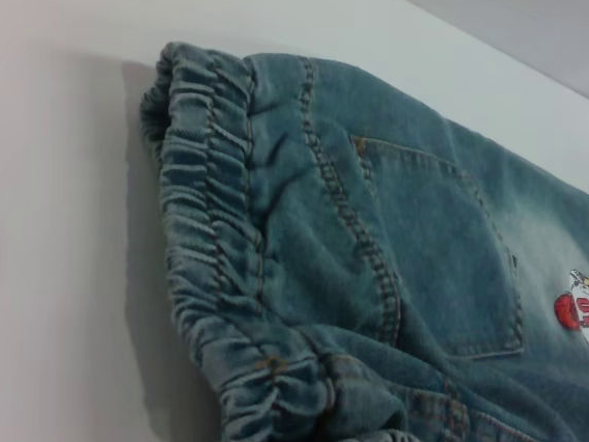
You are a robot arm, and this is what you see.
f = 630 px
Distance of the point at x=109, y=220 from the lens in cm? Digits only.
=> 23.2
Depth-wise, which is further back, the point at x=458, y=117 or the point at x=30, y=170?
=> point at x=458, y=117
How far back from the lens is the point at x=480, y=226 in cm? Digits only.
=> 39.3
